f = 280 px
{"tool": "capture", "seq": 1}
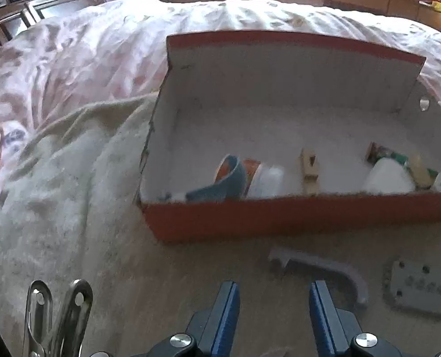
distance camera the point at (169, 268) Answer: 184 mm
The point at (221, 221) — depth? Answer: 174 mm
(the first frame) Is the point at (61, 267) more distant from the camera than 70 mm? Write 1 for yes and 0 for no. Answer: 1
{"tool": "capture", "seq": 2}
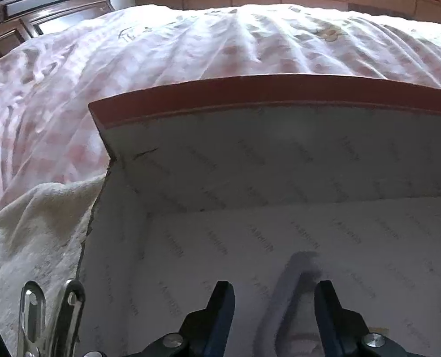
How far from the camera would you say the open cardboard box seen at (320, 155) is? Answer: 139 mm
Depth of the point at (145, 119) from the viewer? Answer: 125 mm
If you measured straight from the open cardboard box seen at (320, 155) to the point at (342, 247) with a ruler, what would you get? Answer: 56 mm
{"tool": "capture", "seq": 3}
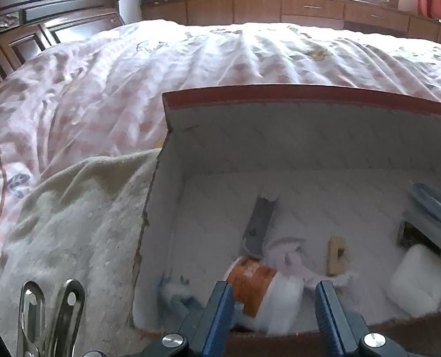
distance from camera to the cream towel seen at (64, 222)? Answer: 244 mm
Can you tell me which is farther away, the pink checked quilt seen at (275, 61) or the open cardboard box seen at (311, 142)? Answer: The pink checked quilt
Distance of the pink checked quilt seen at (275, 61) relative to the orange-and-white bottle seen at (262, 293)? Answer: 393 mm
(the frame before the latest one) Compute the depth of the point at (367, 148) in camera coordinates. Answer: 132 mm
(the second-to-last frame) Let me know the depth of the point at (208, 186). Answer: 161 mm
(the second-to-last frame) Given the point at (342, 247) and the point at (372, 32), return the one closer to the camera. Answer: The point at (342, 247)
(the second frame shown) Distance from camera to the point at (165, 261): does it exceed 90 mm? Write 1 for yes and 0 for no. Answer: 1
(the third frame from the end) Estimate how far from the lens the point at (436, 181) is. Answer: 183 mm
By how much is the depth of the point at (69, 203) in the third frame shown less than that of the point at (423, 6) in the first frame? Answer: 1357 mm
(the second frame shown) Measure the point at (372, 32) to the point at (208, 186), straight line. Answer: 410 mm
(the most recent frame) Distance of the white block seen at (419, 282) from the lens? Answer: 141 mm
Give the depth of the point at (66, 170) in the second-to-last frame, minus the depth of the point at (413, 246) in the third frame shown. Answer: 79 mm
